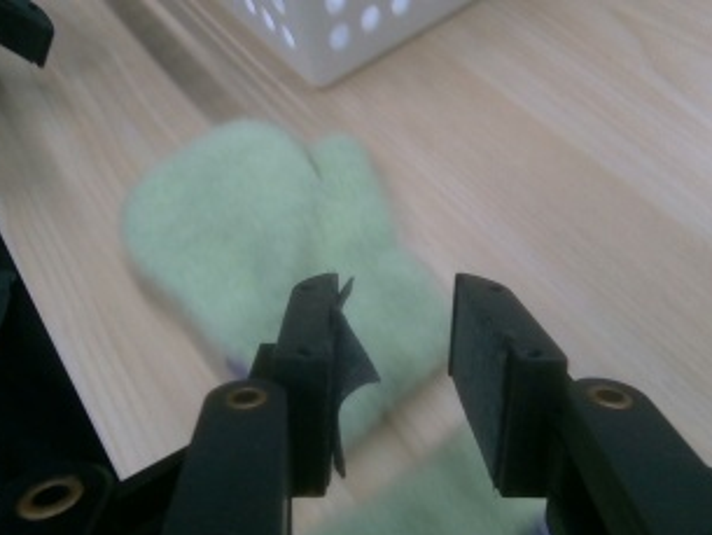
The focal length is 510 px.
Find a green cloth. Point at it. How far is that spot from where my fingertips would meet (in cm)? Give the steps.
Where the fingertips would meet: at (389, 309), depth ≈ 11.2 cm
Green cloth: at (255, 216), depth ≈ 15.5 cm
Forward = object depth - fingertip depth = 15.5 - 11.2 = 4.3 cm
Right of the fingertips ≈ -3.7 cm
Down from the fingertips ≈ -2.6 cm
Total distance = sqrt(forward^2 + right^2 + down^2) = sqrt(4.3^2 + (-3.7)^2 + (-2.6)^2) = 6.2 cm
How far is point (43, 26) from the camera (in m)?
0.21
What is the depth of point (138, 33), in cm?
24.4
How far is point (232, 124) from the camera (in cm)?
17.3
